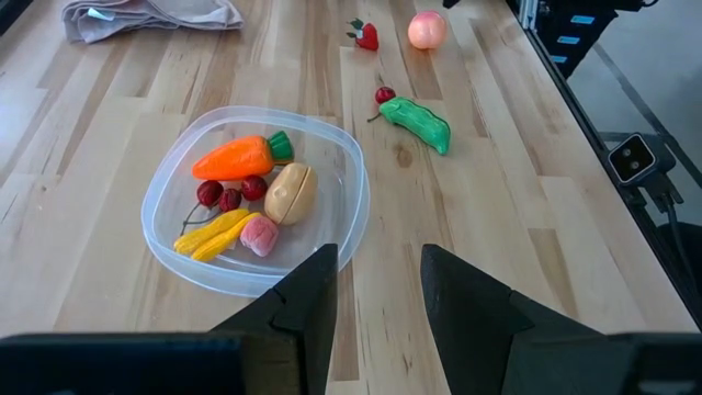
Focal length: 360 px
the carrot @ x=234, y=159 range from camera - 31.8 centimetres.
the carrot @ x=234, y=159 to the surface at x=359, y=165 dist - 12.8 centimetres.
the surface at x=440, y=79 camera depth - 49.7 centimetres.
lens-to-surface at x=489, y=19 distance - 62.0 centimetres.
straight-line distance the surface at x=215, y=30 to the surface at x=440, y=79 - 32.2 centimetres.
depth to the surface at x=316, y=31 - 52.4 centimetres.
